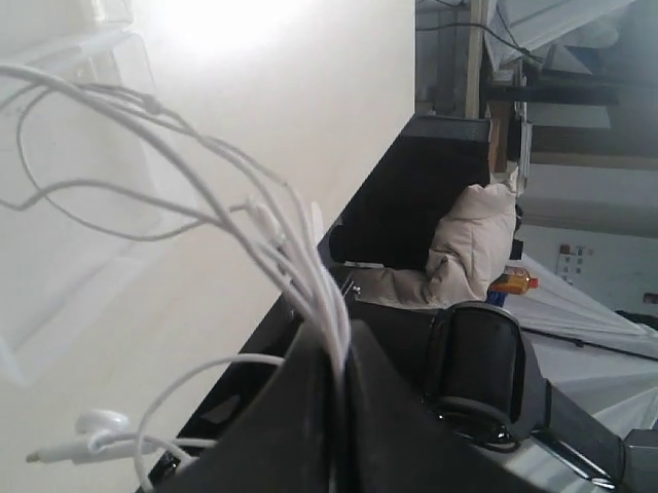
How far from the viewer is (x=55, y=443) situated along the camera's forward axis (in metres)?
0.213

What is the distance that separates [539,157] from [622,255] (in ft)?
6.755

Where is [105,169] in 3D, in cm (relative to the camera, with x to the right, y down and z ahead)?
(-9.7, -2.3, 22.3)

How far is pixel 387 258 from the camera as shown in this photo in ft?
4.508

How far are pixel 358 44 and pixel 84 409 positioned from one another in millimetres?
407

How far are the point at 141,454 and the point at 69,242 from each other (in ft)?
0.392

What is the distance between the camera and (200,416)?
398 millimetres

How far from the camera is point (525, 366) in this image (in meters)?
0.428

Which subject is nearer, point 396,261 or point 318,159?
point 318,159

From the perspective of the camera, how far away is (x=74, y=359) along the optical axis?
21.8cm

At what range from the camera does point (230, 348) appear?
0.337 metres

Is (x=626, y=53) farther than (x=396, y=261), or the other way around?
(x=626, y=53)

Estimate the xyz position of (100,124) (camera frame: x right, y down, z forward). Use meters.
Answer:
(-0.097, -0.042, 0.218)

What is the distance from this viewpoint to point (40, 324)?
0.201 meters

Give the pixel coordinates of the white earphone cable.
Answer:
(326,306)

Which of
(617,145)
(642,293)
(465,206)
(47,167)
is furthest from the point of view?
(642,293)

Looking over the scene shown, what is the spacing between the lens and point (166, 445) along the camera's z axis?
0.902 ft

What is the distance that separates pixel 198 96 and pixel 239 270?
0.118m
